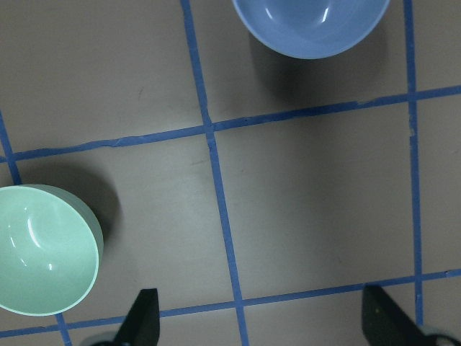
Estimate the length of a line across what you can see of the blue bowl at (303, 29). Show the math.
True size ~ 11.3 cm
Opposite edges: (248, 29), (372, 29)
Apparent size = 372 - 248 = 124 px
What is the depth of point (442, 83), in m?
0.39
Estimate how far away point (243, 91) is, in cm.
38.5
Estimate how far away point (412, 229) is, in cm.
42.6
